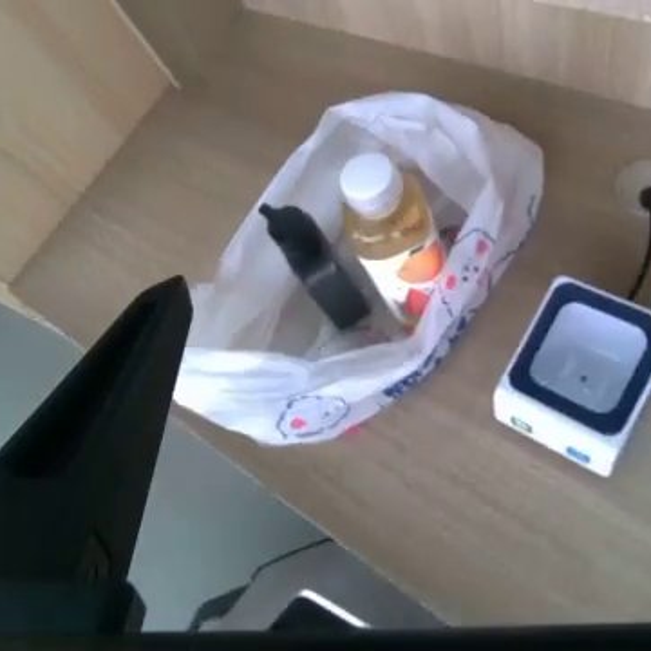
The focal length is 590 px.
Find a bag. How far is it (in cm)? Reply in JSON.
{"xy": [284, 378], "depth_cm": 41.5}
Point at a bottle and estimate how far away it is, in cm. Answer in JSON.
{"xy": [387, 217], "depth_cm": 38.6}
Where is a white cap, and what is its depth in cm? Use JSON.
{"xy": [371, 178], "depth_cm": 36.9}
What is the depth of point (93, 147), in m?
0.700
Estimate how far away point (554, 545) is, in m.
0.410
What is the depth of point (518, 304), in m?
0.495
